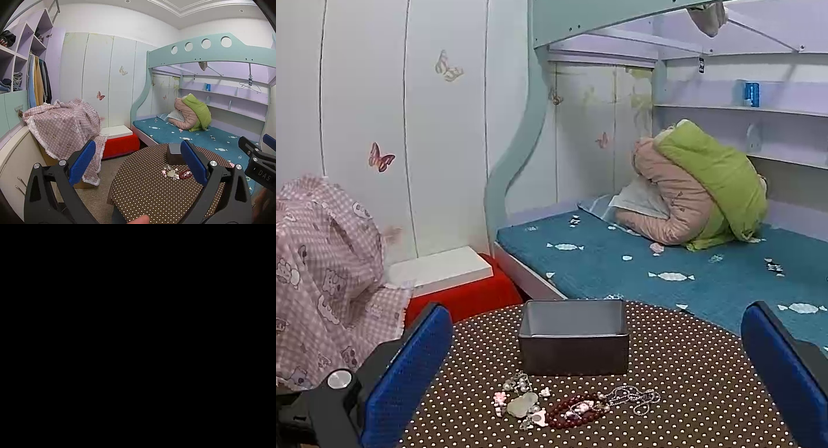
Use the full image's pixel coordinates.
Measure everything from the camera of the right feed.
Find the depth of the pale translucent stone pendant @ (521, 405). Around 39.8 cm
How far away does the pink checked cloth @ (296, 256) sit from the point where this was shot? Around 72.9 cm
What's the camera's distance to the open dark grey rectangular box @ (574, 337)? Around 43.4 cm
For this photo, is point (734, 56) or the blue candy-print mattress @ (713, 285) closer to the camera? The blue candy-print mattress @ (713, 285)
